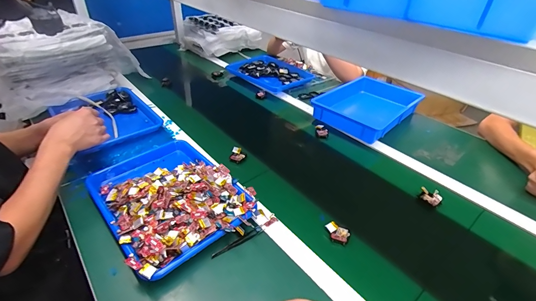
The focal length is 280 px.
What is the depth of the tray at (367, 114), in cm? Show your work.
Opposite edges: (310, 101), (424, 96)
Physical size parallel to the image plane ≈ 39.7 cm
Size in the image = √((424 − 310)² + (101 − 96)²) = 114 px
Depth = focal length × physical size / size in the image = 280 × 39.7 / 114 = 97.5 cm
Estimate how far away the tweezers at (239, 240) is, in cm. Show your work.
Opposite edges: (212, 258), (260, 227)
Physical size parallel to the image plane ≈ 11.2 cm
Size in the image = √((260 − 212)² + (258 − 227)²) = 57 px
Depth = focal length × physical size / size in the image = 280 × 11.2 / 57 = 55.0 cm
